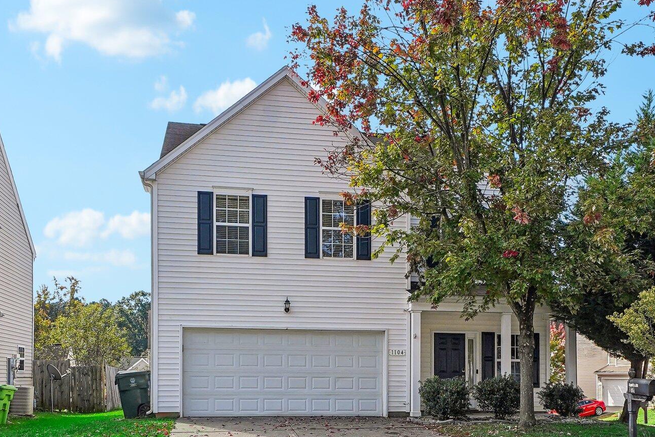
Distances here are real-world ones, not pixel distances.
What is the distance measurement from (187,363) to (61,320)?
20845 millimetres

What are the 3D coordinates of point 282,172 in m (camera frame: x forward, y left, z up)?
(20.29, 1.10, 1.12)

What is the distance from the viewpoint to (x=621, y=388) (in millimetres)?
43949

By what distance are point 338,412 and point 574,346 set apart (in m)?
6.85

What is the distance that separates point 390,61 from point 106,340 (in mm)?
25502

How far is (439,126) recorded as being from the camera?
16754mm

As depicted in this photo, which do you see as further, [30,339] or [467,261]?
[30,339]

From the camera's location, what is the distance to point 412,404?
2010cm

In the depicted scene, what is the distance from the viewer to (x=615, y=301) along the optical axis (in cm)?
1853

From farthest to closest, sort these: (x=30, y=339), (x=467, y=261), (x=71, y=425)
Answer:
(x=30, y=339) → (x=71, y=425) → (x=467, y=261)

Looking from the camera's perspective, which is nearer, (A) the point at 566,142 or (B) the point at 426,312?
(A) the point at 566,142

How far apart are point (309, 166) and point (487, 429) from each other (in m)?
7.73

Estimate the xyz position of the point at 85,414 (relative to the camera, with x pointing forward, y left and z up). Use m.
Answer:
(26.86, 7.82, -6.33)

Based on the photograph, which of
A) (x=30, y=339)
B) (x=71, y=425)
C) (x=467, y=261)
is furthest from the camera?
(x=30, y=339)

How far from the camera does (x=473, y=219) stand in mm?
15809

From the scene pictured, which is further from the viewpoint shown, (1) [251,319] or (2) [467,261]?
(1) [251,319]

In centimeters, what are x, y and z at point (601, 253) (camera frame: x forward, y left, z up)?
(1542, -509, -65)

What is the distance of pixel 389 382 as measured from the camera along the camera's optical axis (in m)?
20.3

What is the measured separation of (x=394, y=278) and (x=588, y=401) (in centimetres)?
1200

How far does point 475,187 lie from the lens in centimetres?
1609

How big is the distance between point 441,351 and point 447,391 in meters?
2.81

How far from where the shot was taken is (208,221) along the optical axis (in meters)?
19.7

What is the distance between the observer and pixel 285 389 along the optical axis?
1990cm
